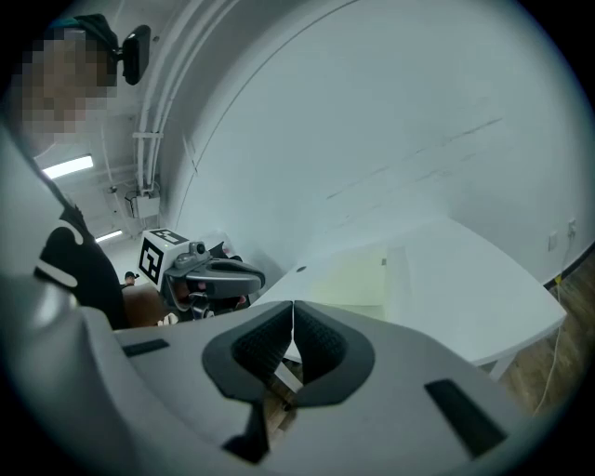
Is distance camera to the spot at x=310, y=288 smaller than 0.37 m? No
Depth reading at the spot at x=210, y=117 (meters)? 1.029
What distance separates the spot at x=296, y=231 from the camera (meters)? 0.898
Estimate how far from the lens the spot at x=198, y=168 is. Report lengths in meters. 1.365
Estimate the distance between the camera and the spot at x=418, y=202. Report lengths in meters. 0.496
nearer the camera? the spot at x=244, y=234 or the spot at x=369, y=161 spot at x=369, y=161
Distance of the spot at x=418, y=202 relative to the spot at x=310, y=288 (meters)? 0.594
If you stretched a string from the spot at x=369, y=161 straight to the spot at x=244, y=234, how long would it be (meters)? 1.093
